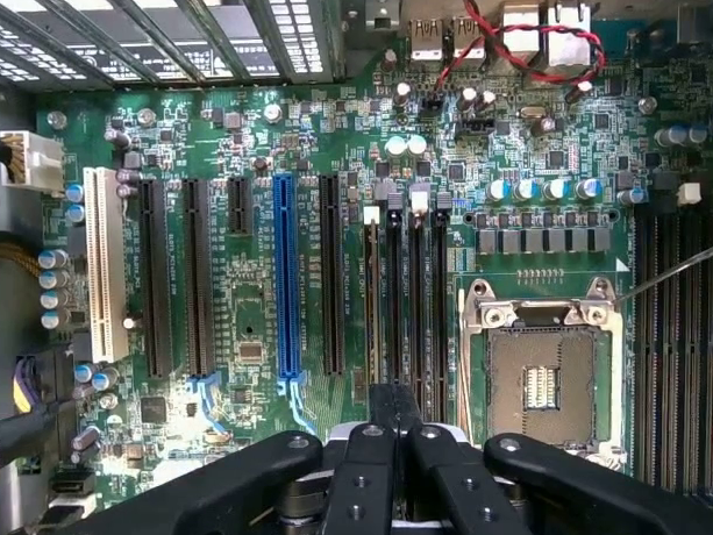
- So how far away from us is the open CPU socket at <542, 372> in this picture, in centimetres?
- around 21.1 cm
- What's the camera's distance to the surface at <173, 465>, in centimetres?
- around 21.5 cm
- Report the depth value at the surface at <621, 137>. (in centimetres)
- around 20.7 cm
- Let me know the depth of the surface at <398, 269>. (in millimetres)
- around 207 mm
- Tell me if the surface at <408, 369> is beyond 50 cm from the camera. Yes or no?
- no
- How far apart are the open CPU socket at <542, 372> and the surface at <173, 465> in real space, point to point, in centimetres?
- around 17.9 cm
